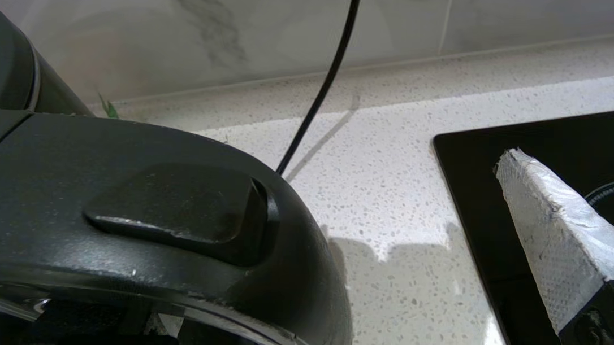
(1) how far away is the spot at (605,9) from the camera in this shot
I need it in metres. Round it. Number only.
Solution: 0.34
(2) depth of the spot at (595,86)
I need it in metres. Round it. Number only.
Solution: 0.39
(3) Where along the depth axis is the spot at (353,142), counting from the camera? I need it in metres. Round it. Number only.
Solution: 0.38
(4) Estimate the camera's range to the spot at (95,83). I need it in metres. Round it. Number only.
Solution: 0.37
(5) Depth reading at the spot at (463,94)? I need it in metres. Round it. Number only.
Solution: 0.39
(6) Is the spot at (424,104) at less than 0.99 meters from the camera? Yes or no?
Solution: yes
